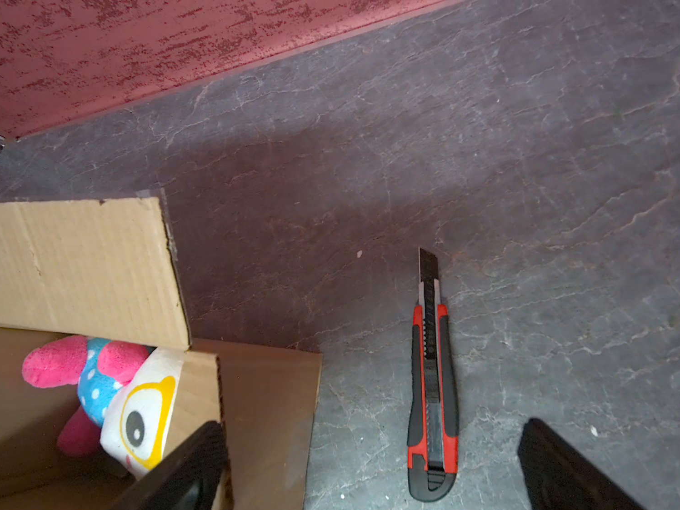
<question>Turned upside down, would this picture show the plush toy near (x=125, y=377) on the gripper's left?
(A) no (B) yes</question>
<answer>A</answer>
<question>Should someone who says the plush toy appears right of the gripper in the wrist camera view be corrected?
(A) no (B) yes</question>
<answer>B</answer>
